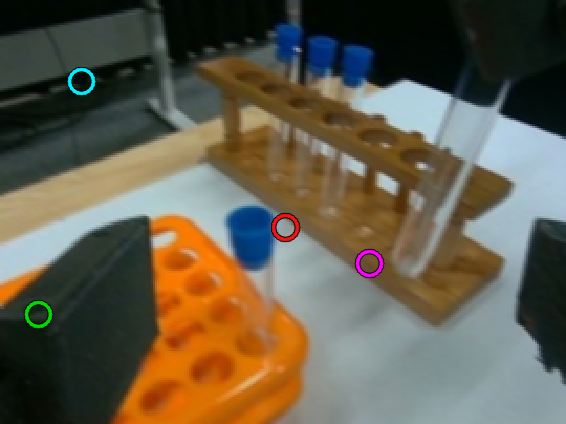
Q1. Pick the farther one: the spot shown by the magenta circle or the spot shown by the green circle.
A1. the spot shown by the magenta circle

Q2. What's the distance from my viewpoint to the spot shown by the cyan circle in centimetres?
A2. around 208.9 cm

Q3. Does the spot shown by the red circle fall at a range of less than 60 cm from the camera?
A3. yes

